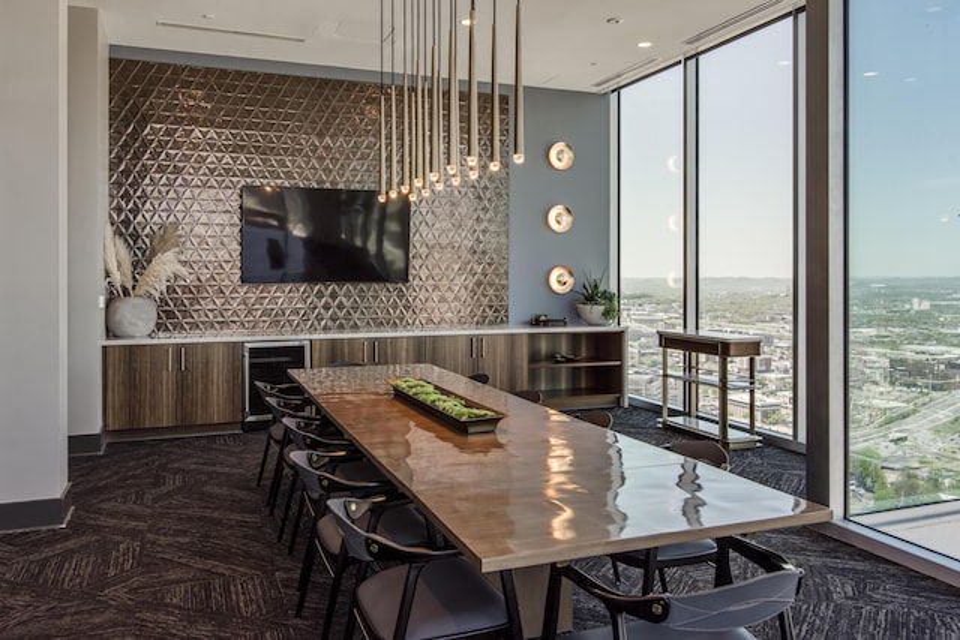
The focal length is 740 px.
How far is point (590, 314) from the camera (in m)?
8.312
